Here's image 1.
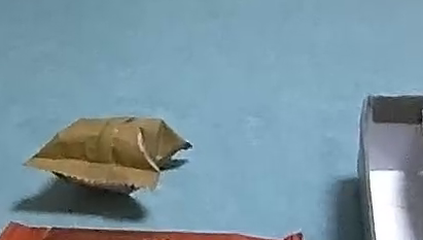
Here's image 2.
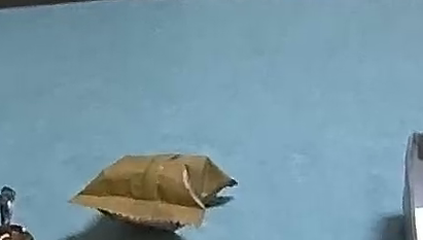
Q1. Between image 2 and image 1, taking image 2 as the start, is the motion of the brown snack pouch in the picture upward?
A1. yes

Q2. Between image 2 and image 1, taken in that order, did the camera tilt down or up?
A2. down

